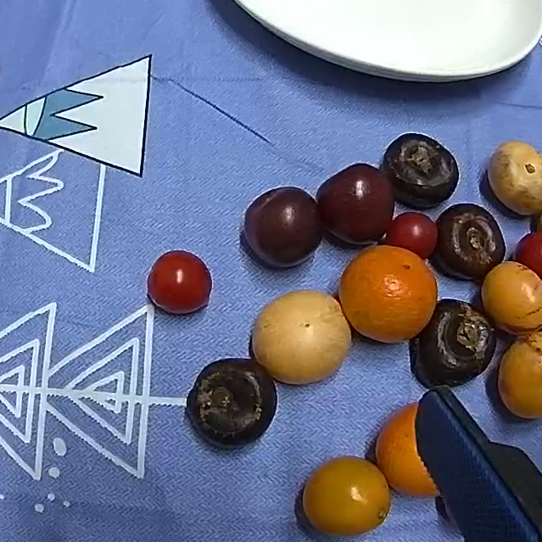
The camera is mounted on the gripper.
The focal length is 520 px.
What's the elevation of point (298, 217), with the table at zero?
0.031 metres
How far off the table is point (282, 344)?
0.025 metres
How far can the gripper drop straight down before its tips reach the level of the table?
0.121 metres
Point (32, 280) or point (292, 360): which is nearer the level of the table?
Point (32, 280)
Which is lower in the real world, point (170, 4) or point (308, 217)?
Point (170, 4)
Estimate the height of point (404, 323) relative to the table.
0.033 metres
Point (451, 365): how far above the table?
0.018 metres
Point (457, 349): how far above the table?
0.018 metres
